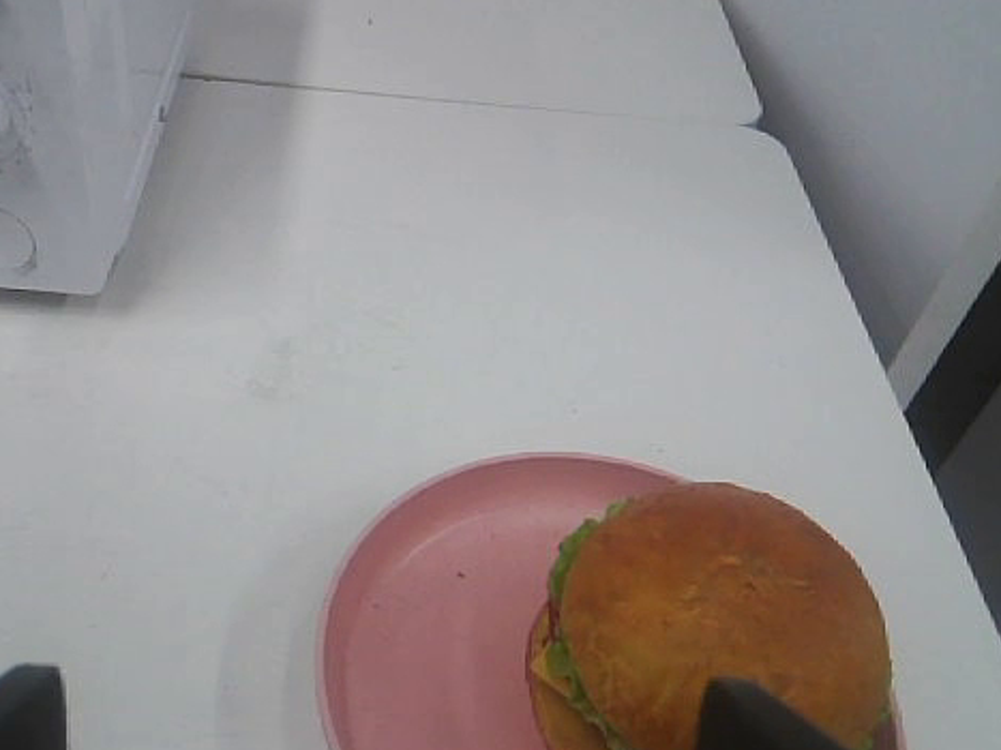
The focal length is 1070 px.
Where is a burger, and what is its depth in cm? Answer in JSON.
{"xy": [695, 583], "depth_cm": 31.8}
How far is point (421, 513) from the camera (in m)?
0.426
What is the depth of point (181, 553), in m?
0.432
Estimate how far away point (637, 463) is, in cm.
44.8
